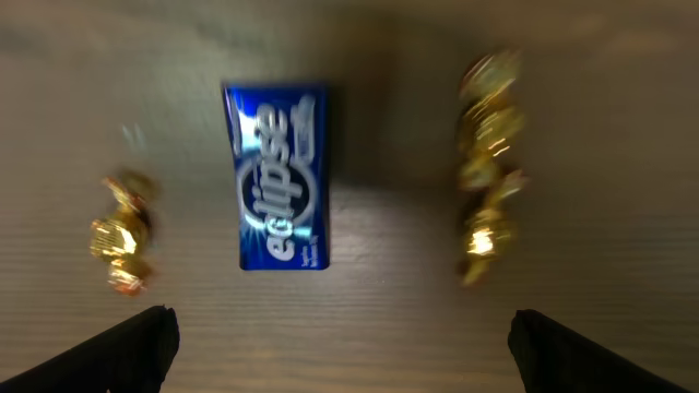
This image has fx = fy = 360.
the gold-wrapped candy seen at column 122, row 230 left-right relation to gripper:
left
TCP to the blue mint box seen at column 275, row 114 along tool axis:
5.8 cm
the gold-wrapped candy seen at column 122, row 230 depth from viewpoint:
15.4 cm
